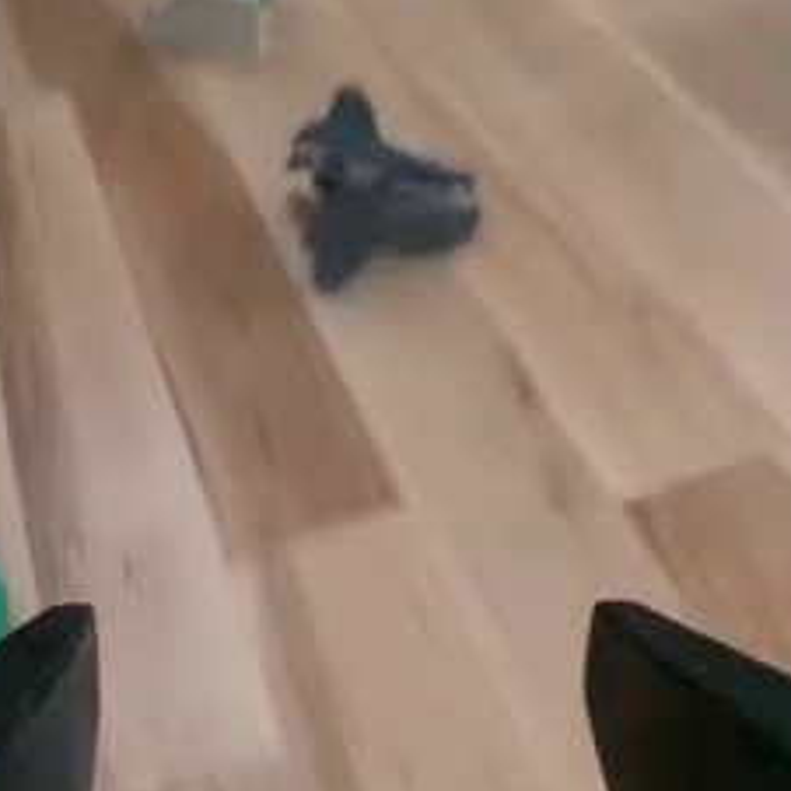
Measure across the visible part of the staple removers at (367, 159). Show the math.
Physical span ≈ 5.5 cm
Edges: (343, 89), (402, 258)
Apparent span = √((402 - 343)² + (258 - 89)²) = 179 px
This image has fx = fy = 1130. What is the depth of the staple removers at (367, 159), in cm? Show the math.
Distance = focal length · physical span / apparent span = 1130 · 5.5 / 179 = 34.7 cm
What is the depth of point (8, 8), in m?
0.47
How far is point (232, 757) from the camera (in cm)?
23.1
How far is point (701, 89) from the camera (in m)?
0.35
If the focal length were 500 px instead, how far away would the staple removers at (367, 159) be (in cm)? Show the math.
Distance = focal length · physical span / apparent span = 500 · 5.5 / 179 = 15.4 cm
